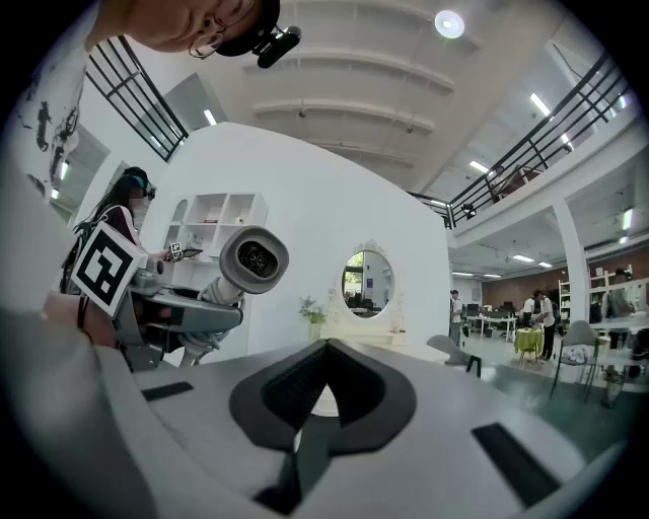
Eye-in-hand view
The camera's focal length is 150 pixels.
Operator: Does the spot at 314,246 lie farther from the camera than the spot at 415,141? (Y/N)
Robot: N
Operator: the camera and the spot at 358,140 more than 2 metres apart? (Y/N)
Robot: Y
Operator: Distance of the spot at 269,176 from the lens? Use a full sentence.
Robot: The camera sees the spot at 269,176 at a depth of 1.42 metres.
